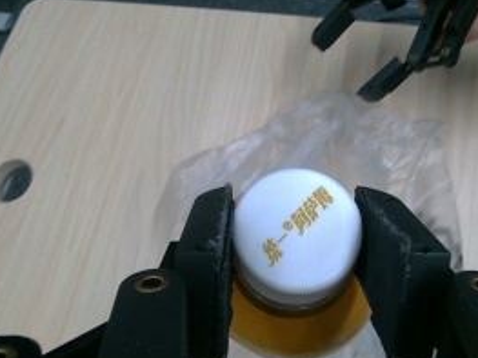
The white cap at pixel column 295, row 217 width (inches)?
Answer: 1.1 in.
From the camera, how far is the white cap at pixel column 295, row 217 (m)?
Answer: 0.091 m.
